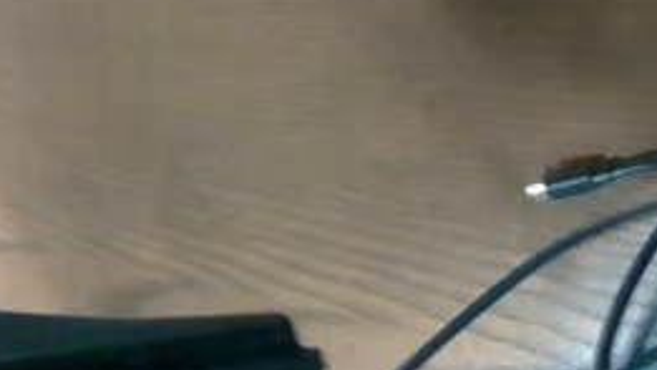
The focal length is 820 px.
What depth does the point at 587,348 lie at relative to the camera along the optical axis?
286 millimetres

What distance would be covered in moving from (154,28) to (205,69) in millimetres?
43

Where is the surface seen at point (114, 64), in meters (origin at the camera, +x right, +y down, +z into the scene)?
(-0.110, -0.063, 0.476)

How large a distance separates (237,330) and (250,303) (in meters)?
0.25

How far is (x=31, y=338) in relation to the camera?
15.2cm

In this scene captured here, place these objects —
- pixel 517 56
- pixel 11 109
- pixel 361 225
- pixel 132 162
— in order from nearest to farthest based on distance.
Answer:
pixel 517 56 → pixel 361 225 → pixel 132 162 → pixel 11 109

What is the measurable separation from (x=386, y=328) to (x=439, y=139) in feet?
0.28

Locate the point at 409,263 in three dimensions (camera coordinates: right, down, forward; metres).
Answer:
(0.035, 0.033, 0.343)

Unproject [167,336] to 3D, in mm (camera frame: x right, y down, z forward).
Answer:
(-29, 28, 158)

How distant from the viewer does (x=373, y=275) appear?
1.171 feet

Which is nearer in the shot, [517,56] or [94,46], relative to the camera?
[517,56]

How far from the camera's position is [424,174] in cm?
33.6

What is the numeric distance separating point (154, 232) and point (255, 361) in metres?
0.31

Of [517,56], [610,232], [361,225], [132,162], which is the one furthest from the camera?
[132,162]

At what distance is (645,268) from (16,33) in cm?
41.4

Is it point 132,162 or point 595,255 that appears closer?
point 595,255

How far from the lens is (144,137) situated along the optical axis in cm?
46.2

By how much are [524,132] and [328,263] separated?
4.60 inches

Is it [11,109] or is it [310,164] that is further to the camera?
[11,109]

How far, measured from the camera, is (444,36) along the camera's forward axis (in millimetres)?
326

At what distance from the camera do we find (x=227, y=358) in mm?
161

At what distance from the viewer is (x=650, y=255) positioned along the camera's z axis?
0.27m

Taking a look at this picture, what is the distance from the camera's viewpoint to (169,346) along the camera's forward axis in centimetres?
15.7
